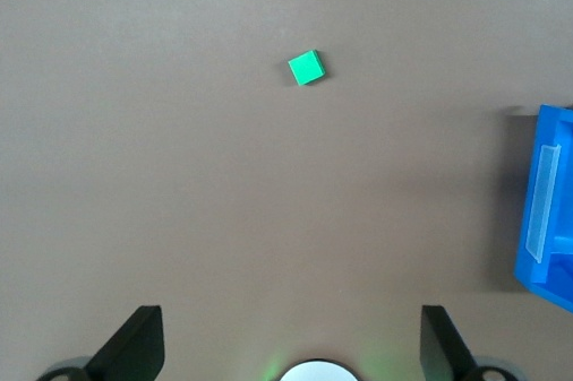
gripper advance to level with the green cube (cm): 41.7
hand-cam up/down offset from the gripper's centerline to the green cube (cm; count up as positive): +15.7
